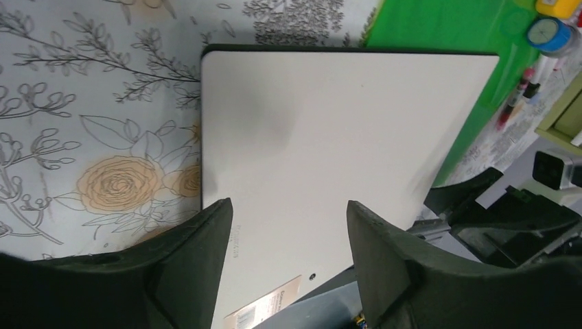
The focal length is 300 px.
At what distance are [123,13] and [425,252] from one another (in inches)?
5.12

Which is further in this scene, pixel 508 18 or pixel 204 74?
pixel 508 18

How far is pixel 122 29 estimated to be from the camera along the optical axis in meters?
0.111

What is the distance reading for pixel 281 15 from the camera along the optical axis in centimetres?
14.2

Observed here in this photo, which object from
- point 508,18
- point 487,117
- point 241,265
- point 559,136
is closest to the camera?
point 241,265

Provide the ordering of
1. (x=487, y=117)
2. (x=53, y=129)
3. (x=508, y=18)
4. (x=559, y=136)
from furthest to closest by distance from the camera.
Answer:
1. (x=559, y=136)
2. (x=487, y=117)
3. (x=508, y=18)
4. (x=53, y=129)

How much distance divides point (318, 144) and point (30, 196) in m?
0.152

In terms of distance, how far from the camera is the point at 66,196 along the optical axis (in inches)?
5.57

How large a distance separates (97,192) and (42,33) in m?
0.078

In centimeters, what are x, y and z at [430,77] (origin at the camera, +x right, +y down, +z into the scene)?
(11.1, -7.2, 23.6)

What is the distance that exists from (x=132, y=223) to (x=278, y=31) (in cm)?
13.7

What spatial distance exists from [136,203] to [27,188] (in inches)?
1.92

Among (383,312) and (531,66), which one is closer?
(383,312)

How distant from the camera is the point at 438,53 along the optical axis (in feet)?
0.749

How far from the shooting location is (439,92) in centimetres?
25.9

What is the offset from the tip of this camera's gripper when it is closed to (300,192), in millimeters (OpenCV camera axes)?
(8, -1, 65)

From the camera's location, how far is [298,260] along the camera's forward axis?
272 mm

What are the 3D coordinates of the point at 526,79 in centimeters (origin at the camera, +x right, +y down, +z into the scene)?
(29.4, -11.1, 36.6)

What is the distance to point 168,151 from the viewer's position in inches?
6.18

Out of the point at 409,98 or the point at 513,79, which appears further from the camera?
the point at 513,79

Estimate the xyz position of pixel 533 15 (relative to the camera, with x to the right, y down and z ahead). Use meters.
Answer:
(0.233, -0.147, 0.282)

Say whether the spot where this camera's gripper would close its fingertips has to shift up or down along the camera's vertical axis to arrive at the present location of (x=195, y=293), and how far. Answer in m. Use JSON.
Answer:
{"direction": "down", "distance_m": 0.022}

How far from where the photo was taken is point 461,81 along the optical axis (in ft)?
0.894

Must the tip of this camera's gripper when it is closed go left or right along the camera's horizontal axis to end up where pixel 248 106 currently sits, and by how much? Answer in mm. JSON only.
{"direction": "left", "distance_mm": 19}

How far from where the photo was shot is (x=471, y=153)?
474 millimetres

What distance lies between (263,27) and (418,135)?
19.7cm

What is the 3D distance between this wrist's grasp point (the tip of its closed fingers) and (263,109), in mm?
51
